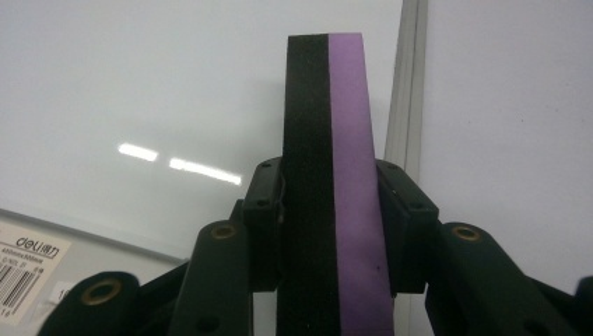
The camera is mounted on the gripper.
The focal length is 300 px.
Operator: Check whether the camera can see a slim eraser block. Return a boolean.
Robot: True
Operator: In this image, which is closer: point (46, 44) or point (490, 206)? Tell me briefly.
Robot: Looking at point (46, 44) and point (490, 206), the camera sits closer to point (490, 206).
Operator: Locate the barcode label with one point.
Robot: (28, 270)
